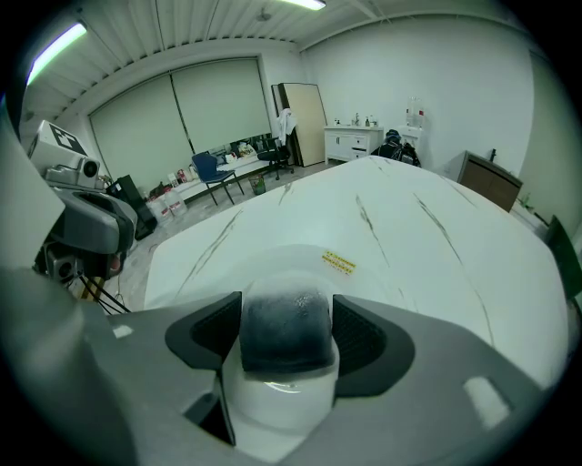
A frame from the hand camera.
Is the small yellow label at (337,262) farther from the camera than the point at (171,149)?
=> no
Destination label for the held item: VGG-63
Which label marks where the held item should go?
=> VGG-63
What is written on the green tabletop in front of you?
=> The tabletop isn't green; it's white with marble-like veins, and the only writing I can make out is on a small yellow sticker that I can't read.
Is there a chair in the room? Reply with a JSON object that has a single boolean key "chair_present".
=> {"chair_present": true}
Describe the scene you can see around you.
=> I'm looking over a large white table with marble-like veining, with a dark object between my gripper's fingers. Beyond it is a room with pale walls, large covered windows, chairs and a white cabinet with items on top. Part of what looks like another robot arm is visible at the left.
